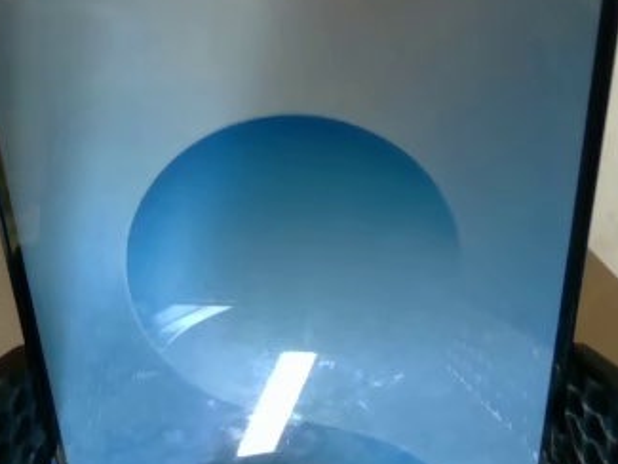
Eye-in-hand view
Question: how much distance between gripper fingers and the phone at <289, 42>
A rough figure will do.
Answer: 5 cm

